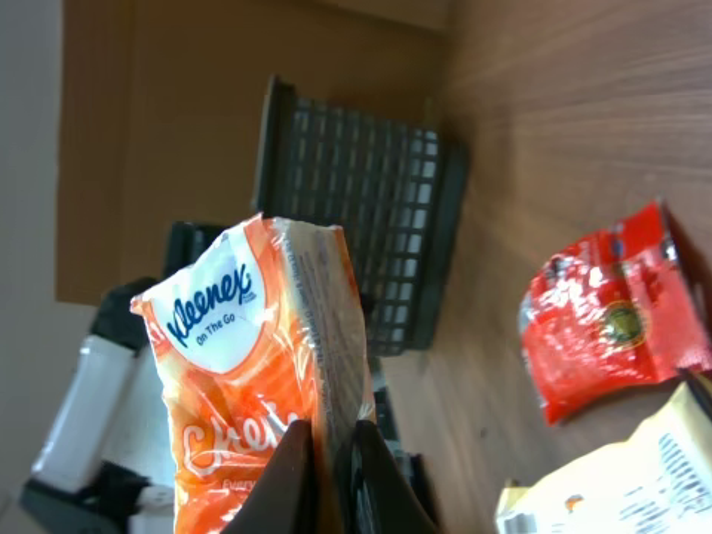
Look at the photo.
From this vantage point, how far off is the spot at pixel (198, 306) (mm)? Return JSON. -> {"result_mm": 114}
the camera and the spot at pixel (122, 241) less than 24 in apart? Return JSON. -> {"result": false}
